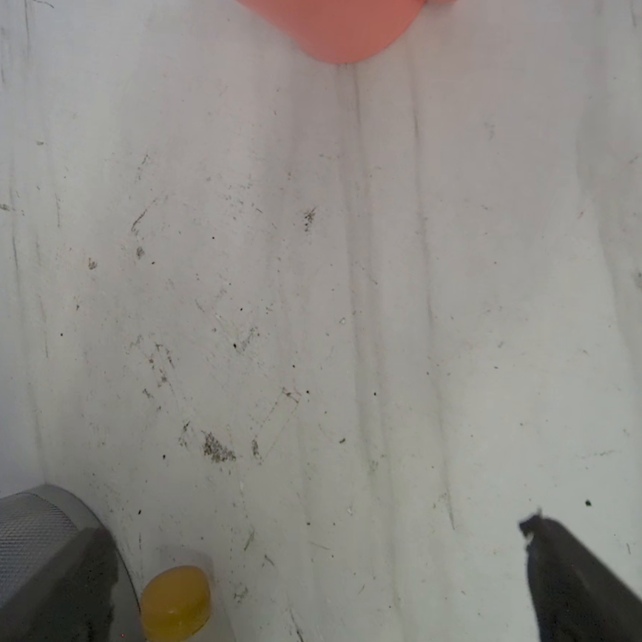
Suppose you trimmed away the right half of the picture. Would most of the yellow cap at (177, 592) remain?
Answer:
yes
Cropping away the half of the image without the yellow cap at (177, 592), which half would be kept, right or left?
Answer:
left
